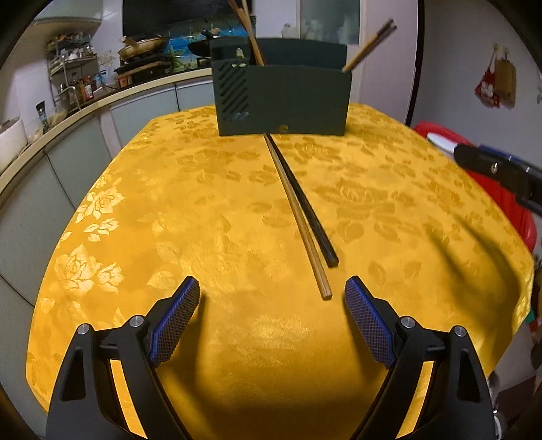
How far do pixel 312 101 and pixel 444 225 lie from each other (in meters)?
0.248

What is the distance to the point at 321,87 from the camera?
254mm

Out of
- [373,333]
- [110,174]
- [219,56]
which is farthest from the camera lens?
[110,174]

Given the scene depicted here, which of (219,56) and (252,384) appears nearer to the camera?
(252,384)

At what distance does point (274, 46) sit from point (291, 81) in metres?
0.075

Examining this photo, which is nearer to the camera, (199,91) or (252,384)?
(252,384)

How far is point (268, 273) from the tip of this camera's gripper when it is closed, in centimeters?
0.8

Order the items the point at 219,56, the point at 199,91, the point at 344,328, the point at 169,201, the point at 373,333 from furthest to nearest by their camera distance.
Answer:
the point at 199,91 → the point at 219,56 → the point at 169,201 → the point at 344,328 → the point at 373,333

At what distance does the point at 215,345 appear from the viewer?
10.3cm

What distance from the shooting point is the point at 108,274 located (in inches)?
5.17

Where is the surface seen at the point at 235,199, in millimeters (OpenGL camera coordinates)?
(-33, 24, -194)

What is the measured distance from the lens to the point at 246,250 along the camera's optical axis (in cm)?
15.3

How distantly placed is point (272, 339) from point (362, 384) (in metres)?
0.061

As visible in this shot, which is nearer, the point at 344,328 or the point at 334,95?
the point at 344,328

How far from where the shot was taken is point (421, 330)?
2.36 inches

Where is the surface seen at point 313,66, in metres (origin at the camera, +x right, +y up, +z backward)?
(0.070, 0.257, -0.262)

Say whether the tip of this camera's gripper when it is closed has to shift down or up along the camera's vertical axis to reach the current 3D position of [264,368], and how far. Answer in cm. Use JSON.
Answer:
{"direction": "down", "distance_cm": 4.4}

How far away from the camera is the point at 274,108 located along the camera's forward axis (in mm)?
282

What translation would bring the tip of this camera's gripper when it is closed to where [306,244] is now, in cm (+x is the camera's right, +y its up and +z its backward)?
(2.7, 2.0, -2.4)

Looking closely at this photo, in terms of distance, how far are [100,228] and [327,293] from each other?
0.224 m

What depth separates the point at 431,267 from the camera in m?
0.134

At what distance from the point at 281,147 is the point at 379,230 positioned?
0.574 ft

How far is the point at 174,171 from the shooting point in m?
0.239

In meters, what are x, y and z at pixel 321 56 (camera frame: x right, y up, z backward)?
(0.082, 0.271, -0.247)

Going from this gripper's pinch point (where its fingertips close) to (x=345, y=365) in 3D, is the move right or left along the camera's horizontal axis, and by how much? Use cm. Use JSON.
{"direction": "right", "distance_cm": 4.3}

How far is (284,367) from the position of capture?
0.095m

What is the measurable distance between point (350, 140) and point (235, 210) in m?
0.236
